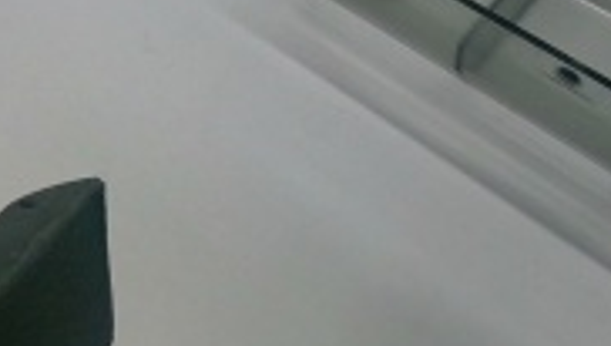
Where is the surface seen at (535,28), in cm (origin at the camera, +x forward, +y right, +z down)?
(21.5, 6.8, -4.3)

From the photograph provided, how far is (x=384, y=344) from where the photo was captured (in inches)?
7.35

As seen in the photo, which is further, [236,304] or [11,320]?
[236,304]

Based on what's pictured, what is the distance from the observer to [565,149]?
0.202 meters

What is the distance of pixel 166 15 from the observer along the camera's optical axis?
0.237 metres

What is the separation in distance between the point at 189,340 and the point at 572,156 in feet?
0.379

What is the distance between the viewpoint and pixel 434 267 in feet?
0.633

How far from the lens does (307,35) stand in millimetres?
227

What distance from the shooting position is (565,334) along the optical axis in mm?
182

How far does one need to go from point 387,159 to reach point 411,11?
41 millimetres

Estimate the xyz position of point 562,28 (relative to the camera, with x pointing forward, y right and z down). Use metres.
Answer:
(0.214, 0.076, -0.043)

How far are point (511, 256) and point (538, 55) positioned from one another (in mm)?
55

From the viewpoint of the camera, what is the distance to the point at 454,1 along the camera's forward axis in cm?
17.3

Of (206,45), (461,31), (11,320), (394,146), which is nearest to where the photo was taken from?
(11,320)

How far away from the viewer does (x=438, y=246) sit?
19.5 cm

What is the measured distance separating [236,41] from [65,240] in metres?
0.153

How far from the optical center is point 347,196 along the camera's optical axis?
0.204m

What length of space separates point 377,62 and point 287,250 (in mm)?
64

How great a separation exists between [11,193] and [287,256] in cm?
8.6

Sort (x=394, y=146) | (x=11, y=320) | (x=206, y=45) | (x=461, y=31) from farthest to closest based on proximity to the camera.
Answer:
(x=206, y=45)
(x=394, y=146)
(x=461, y=31)
(x=11, y=320)

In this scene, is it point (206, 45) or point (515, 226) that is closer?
point (515, 226)

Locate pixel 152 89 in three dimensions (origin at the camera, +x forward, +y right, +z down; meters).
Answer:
(0.226, -0.047, -0.026)

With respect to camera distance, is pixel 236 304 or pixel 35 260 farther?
pixel 236 304
